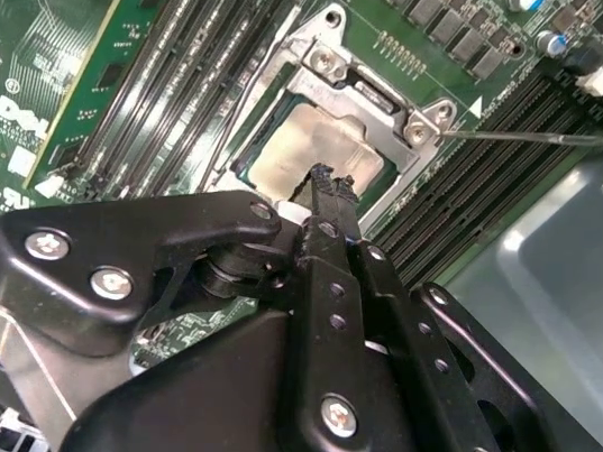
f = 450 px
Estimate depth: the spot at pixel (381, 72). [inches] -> 6.5
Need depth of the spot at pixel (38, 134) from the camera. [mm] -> 171
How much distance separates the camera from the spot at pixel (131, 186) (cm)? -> 18.1
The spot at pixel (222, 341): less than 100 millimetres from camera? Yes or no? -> Yes.
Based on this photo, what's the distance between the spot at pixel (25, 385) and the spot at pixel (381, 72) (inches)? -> 5.8
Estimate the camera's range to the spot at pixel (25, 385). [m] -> 0.066
